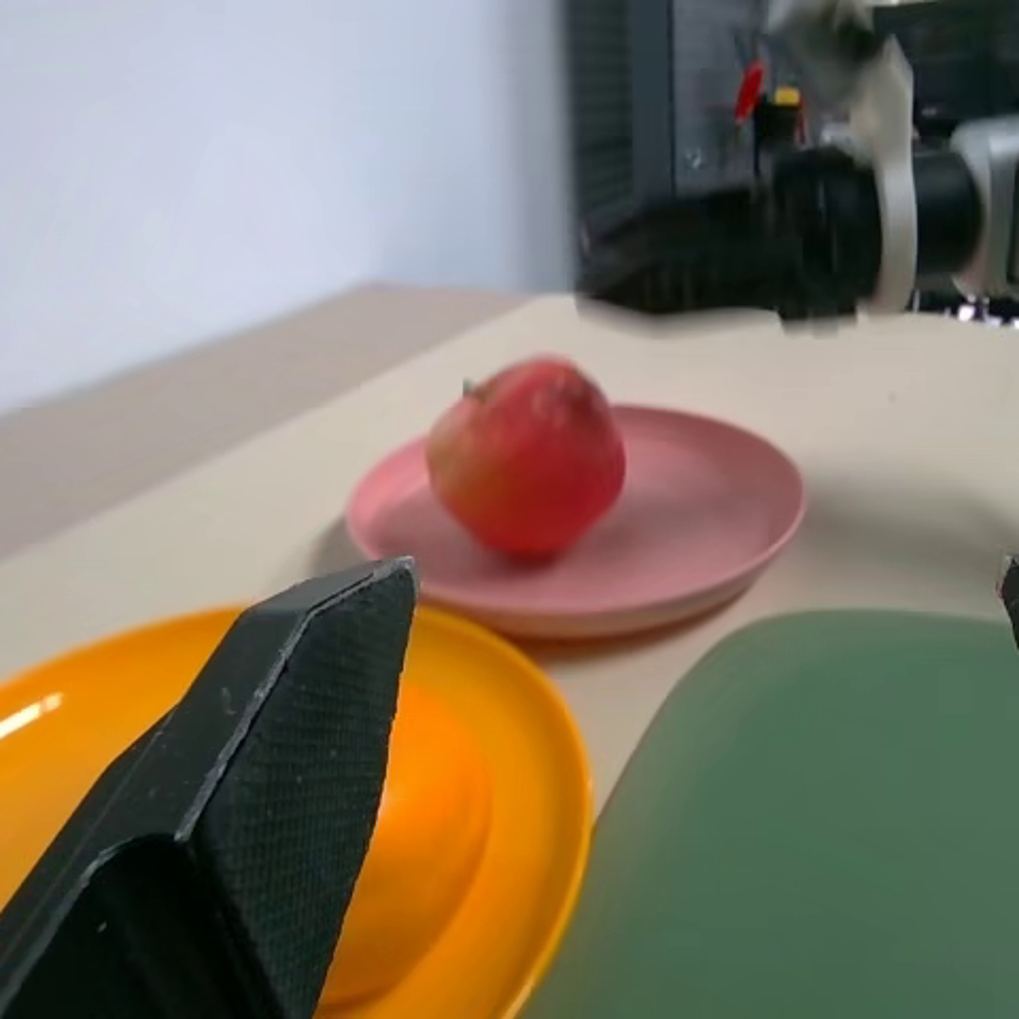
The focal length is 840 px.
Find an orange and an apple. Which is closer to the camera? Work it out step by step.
Orange: at (425, 848), depth ≈ 18.3 cm
Apple: at (527, 457), depth ≈ 30.1 cm
Comparison: 18.3 < 30.1
Answer: orange
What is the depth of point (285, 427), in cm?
50.3
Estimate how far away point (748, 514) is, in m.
0.368
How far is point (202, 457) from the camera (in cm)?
46.5
